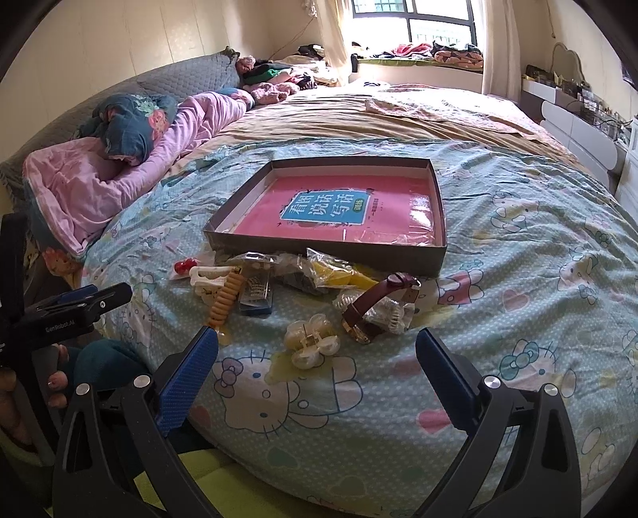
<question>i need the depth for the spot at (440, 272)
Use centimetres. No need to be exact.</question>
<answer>24 cm</answer>
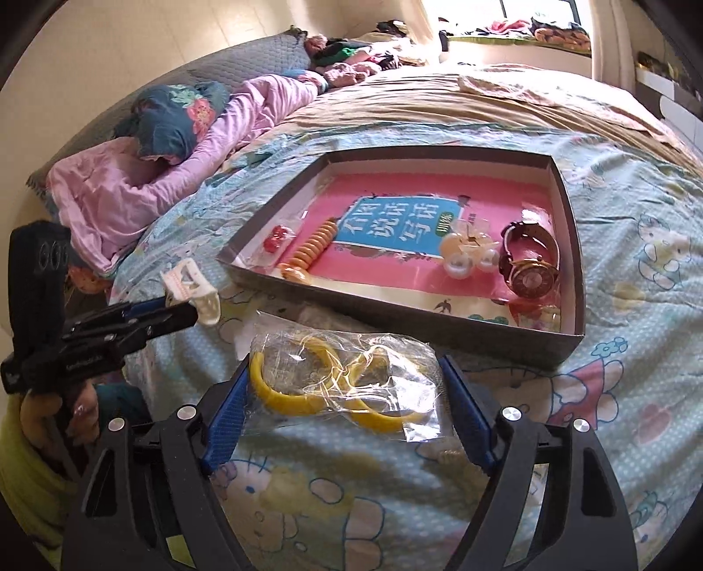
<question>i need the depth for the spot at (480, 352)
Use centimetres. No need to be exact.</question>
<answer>15 cm</answer>
